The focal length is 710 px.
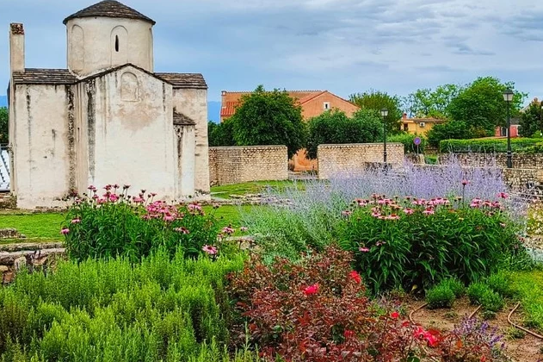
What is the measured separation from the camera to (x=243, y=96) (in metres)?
44.7

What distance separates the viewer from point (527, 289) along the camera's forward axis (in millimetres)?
8090

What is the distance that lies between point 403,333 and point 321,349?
2.13ft

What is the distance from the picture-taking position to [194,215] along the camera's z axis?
8.13 m

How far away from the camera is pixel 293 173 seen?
40.4m

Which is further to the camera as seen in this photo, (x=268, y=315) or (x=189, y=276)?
(x=189, y=276)

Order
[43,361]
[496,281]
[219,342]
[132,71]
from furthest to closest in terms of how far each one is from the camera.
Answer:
[132,71] > [496,281] > [219,342] > [43,361]

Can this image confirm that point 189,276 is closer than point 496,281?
Yes

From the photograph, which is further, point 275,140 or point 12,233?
point 275,140

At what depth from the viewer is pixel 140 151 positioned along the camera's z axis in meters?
22.7

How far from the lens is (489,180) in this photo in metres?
10.3

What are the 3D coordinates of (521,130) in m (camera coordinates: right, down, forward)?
(24.62, -5.00, 70.76)

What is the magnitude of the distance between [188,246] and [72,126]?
16.8 meters

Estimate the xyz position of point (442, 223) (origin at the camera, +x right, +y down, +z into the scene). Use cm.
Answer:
(196, 49, 825)

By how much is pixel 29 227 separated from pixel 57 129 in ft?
25.3

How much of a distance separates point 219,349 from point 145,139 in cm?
1891

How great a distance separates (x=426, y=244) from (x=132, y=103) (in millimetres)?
15987

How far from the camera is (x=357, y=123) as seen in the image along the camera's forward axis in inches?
1913

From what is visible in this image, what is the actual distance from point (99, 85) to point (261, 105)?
70.5ft

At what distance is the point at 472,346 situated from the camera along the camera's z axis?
3.94 meters

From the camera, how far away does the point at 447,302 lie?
7591 mm

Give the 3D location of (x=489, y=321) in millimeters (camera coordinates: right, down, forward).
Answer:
(2099, 1354, 6996)

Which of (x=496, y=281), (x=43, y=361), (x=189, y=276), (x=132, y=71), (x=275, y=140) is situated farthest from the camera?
(x=275, y=140)
